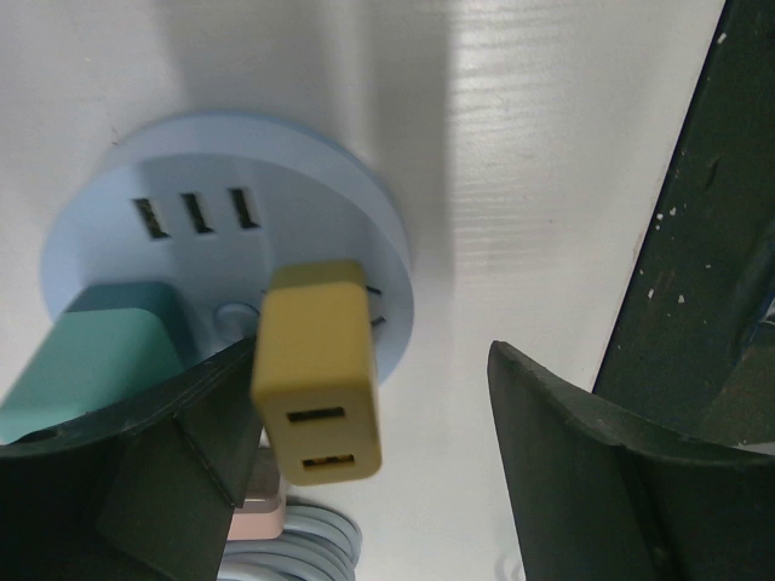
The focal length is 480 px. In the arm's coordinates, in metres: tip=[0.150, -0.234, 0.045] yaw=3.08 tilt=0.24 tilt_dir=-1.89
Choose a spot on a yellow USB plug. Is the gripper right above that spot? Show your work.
Yellow USB plug: at (313, 374)
Where the gripper would land: (378, 346)
Gap right in the picture ≈ -0.014 m
Gap up in the picture ≈ 0.031 m, after correcting for the viewing angle (in raw pixels, the point is below the landing spot)
Picture right, in the arm's axes = (cos(yaw), sin(yaw)) = (cos(3.08), sin(3.08)) = (-0.998, 0.062)
Picture up, in the arm's axes = (-sin(yaw), cos(yaw)) = (-0.062, -0.998)
Move = gap right × picture right + gap up × picture up = -0.014 × (-0.998, 0.062) + 0.031 × (-0.062, -0.998) = (0.012, -0.032) m
Goal = tip + move = (0.150, -0.234) + (0.012, -0.032) = (0.162, -0.266) m
Length of the move = √(0.012² + (-0.032)²) = 0.034 m
Lined up (within 0.02 m)? 0.034 ≥ 0.02, so no
